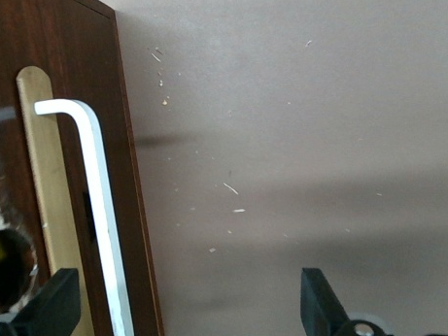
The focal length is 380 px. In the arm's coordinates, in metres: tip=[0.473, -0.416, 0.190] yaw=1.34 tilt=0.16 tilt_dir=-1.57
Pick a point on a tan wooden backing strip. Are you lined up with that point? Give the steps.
Tan wooden backing strip: pixel (33, 84)
Spot straight below the gripper: (236, 178)
Offset right in the picture: about -0.096 m
Offset up in the picture: about 0.088 m
Picture right, in the arm's axes = (cos(yaw), sin(yaw)) = (cos(1.34), sin(1.34)) = (0.229, 0.973)
Picture up, in the arm's axes = (-sin(yaw), cos(yaw)) = (-0.973, 0.229)
Move = offset right * picture right + offset up * picture up = -0.096 * (0.229, 0.973) + 0.088 * (-0.973, 0.229) = (-0.108, -0.073) m
New position = tip + move = (0.473, -0.416) + (-0.108, -0.073) = (0.365, -0.489) m
Length of the move = sqrt((-0.108)^2 + (-0.073)^2) = 0.130 m
Lined up (within 0.02 m)? 0.130 >= 0.02, so no
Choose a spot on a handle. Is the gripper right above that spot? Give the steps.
Handle: pixel (86, 119)
Spot straight below the gripper: (236, 178)
Offset right in the picture: about -0.065 m
Offset up in the picture: about 0.068 m
Picture right, in the arm's axes = (cos(yaw), sin(yaw)) = (cos(1.34), sin(1.34)) = (0.229, 0.973)
Picture up, in the arm's axes = (-sin(yaw), cos(yaw)) = (-0.973, 0.229)
Move = offset right * picture right + offset up * picture up = -0.065 * (0.229, 0.973) + 0.068 * (-0.973, 0.229) = (-0.081, -0.048) m
New position = tip + move = (0.473, -0.416) + (-0.081, -0.048) = (0.392, -0.464) m
Length of the move = sqrt((-0.081)^2 + (-0.048)^2) = 0.094 m
Lined up (within 0.02 m)? 0.094 >= 0.02, so no
